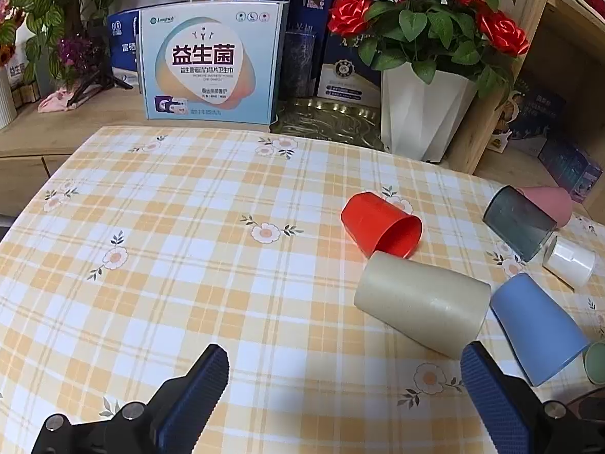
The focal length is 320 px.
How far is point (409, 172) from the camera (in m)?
0.470
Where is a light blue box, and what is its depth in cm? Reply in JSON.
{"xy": [209, 58], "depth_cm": 43.7}
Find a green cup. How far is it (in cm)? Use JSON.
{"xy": [602, 369], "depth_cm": 25.5}
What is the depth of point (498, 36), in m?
0.281
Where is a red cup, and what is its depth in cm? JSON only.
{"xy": [374, 223], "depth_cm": 29.6}
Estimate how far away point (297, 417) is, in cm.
21.3
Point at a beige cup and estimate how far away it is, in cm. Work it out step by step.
Location: (437, 306)
Edges: (361, 278), (482, 325)
Apparent size = √((482 - 361)² + (325 - 278)²) = 130 px
True size ≈ 10.4 cm
Depth = focal length × true size / apparent size = 320 × 10.4 / 130 = 25.6 cm
